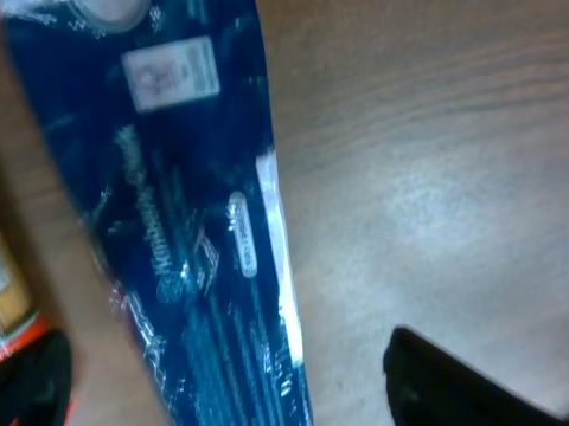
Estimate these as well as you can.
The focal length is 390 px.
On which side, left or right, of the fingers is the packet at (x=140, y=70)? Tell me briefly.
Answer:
Compared with the jaws, the packet at (x=140, y=70) is off to the left.
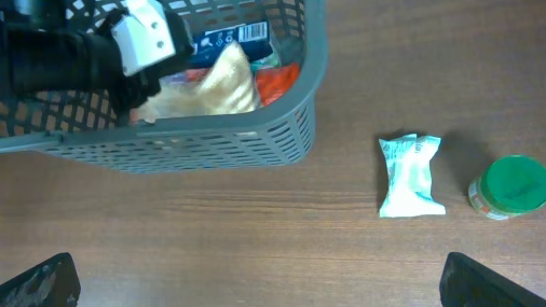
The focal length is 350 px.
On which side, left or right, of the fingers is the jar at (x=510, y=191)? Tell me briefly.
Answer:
Compared with the jaws, the jar at (x=510, y=191) is off to the right.
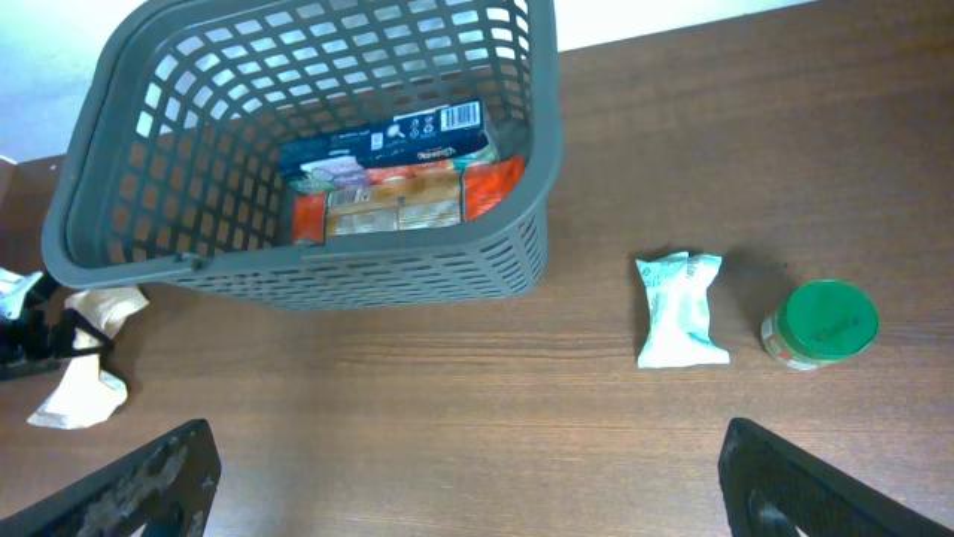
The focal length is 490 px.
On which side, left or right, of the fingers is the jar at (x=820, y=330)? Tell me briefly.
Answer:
Compared with the jaws, the jar at (x=820, y=330) is off to the right.
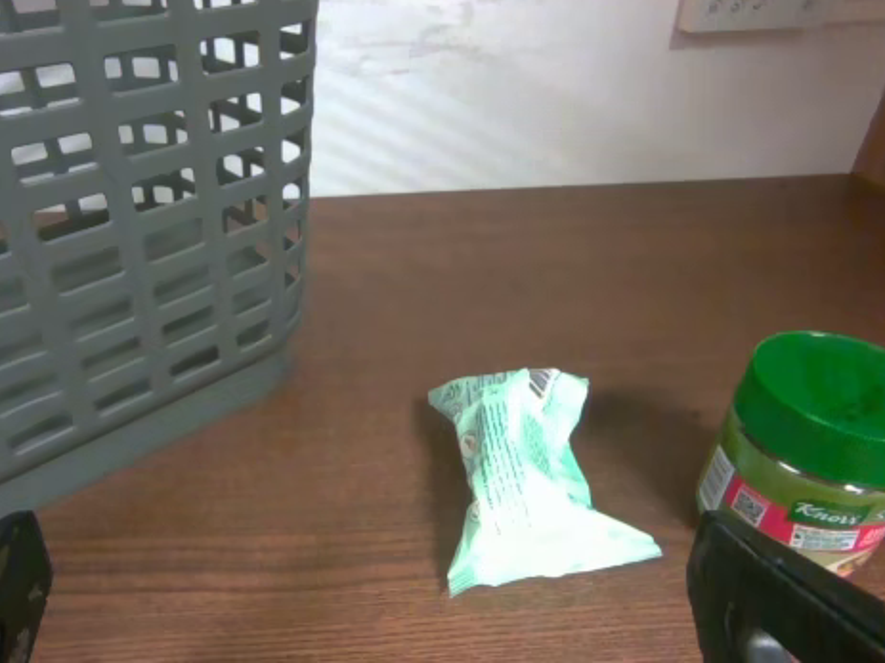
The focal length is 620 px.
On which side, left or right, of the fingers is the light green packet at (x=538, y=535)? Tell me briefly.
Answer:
Compared with the jaws, the light green packet at (x=538, y=535) is off to the right.
